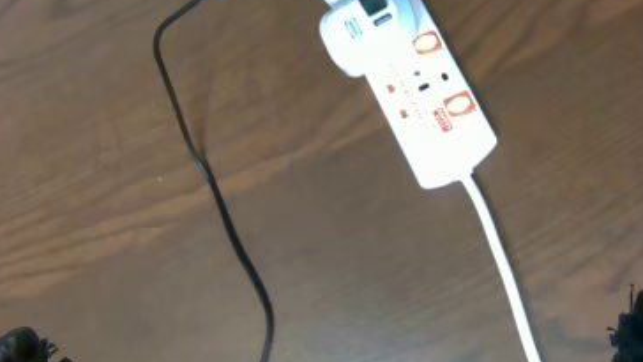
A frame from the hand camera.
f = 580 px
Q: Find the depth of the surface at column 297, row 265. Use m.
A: 0.465
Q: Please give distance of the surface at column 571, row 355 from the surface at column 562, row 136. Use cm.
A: 15.6
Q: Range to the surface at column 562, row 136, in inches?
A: 16.7
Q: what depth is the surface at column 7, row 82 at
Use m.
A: 0.550
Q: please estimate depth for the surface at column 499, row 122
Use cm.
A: 43.5
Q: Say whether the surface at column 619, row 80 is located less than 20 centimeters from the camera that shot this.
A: No.
